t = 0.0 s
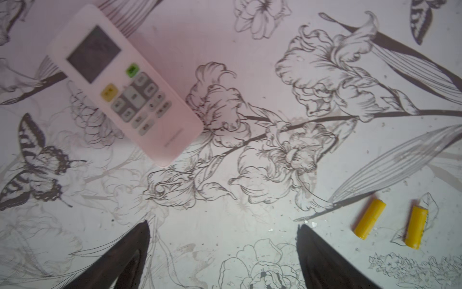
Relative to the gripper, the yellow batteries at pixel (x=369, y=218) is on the right.
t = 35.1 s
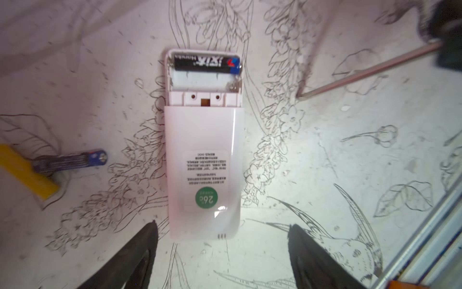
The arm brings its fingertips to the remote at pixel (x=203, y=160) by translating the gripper 1.1 centimetres to the left, 2.6 centimetres up and 3.4 centimetres forward.
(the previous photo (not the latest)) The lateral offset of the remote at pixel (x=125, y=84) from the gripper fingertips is 7.9 centimetres to the left.
